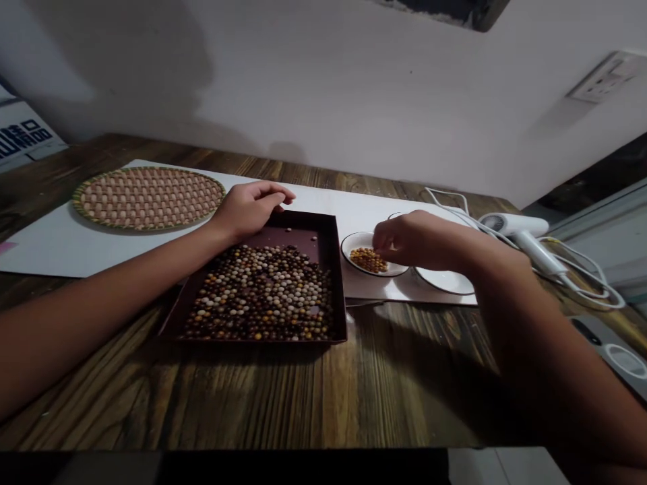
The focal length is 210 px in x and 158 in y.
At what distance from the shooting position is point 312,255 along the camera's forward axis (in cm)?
34.1

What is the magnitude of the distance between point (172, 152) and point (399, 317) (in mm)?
689

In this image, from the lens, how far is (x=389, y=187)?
2.009 ft

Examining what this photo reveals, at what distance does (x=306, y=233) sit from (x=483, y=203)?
60.4cm

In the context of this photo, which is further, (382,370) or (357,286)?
(357,286)

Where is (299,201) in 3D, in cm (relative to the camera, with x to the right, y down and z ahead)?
(-5.2, -11.7, 45.9)

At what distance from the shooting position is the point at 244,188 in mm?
257

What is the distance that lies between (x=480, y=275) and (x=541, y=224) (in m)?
0.487

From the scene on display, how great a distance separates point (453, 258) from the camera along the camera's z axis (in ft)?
0.665

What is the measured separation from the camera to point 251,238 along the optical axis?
13.55 inches

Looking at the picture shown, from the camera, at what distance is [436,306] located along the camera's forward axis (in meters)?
0.335

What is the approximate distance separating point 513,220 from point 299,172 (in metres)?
0.528

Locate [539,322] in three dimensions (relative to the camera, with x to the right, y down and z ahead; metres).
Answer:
(0.184, 0.090, 0.182)

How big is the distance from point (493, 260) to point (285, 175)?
506 millimetres

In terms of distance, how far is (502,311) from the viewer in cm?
19.5

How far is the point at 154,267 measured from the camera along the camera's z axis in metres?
0.204

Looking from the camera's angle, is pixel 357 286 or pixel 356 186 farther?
pixel 356 186

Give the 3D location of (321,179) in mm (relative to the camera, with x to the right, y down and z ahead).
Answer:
(-7, -224, 567)

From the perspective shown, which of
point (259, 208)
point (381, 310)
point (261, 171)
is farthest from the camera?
point (261, 171)

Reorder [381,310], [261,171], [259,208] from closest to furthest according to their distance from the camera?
[259,208], [381,310], [261,171]

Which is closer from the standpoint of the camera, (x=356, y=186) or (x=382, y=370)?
(x=382, y=370)

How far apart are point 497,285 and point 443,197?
1.797ft

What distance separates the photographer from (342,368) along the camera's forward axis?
9.58 inches
